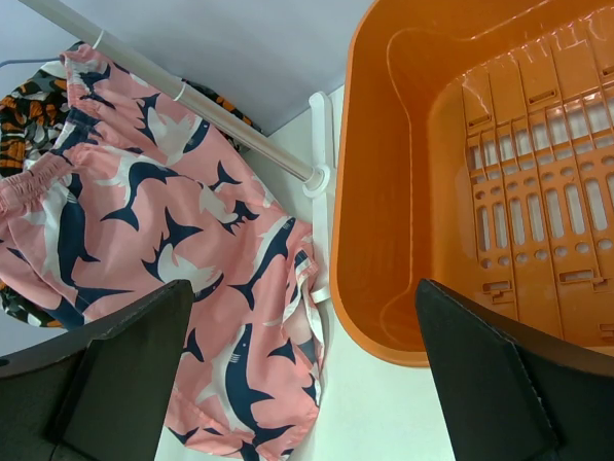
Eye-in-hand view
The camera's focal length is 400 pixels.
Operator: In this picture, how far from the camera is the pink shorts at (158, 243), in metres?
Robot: Approximately 0.472 m.
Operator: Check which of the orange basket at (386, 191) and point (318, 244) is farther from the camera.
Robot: Point (318, 244).
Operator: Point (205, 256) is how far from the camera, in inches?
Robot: Approximately 20.5 in.
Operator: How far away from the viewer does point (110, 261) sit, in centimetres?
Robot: Approximately 43.1 cm.
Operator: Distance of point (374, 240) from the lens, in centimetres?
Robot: Approximately 35.2 cm.
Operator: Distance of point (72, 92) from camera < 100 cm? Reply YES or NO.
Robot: YES.
